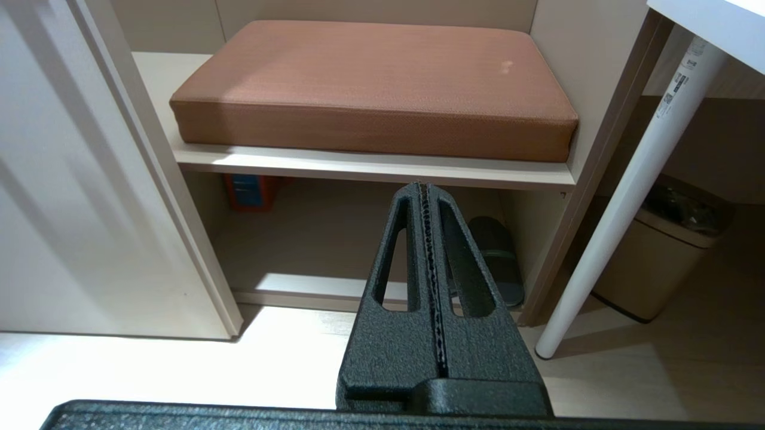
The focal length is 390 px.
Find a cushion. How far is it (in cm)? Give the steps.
Pixel: (376, 84)
Edges: (189, 77), (567, 98)
Size in the image = √((567 − 189)² + (98 − 77)²) = 379 px
True size ≈ 65.8 cm
Distance from the camera = focal length × true size ÷ size in the image = 390 × 65.8 ÷ 379 = 67.7 cm
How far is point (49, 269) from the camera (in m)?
0.711
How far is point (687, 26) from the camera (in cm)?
37.3
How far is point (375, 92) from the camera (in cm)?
65.2
